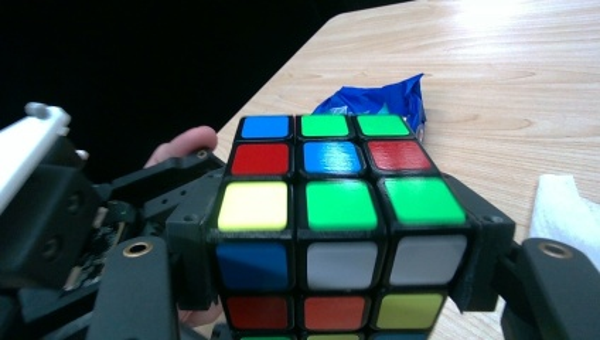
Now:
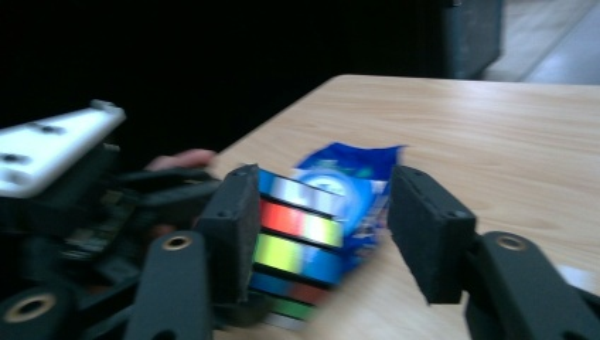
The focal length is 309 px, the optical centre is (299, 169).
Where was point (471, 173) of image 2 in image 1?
[502, 90]
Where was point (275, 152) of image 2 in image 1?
[281, 111]
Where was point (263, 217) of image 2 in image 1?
moved
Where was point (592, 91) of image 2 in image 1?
out of view
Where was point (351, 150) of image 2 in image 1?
[363, 92]
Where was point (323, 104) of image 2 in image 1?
[322, 50]
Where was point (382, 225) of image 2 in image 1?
hidden
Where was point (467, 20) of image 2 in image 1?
out of view
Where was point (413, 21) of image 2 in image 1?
out of view
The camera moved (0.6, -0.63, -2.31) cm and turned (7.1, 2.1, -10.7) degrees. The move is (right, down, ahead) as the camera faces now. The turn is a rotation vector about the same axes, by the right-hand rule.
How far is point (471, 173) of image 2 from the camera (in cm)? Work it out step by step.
Match in image 1: (502, 90)
Lens distortion: small
With the camera's turn undone = (502, 90) rotated by (-7.1, -2.1, 10.7) degrees = (490, 167)
Shift in x = 490 - 471 = 19 px
Pixels from centre = 490 - 299 = 191 px
Depth = (focal length * move right - pixels from centre * move ahead) / shift = (309 * 0.6 - 191 * (-2.31)) / 19 = (185.4 - (-441.21)) / 19 = 626.61 / 19 = 33.0 cm
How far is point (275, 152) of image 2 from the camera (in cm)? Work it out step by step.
Match in image 1: (281, 111)
Lens distortion: small
With the camera's turn undone = (281, 111) rotated by (-7.1, -2.1, 10.7) degrees = (277, 146)
Shift in y = 146 - 152 = -6 px, too small to triangulate
Depth by eye ~ 50.3 cm
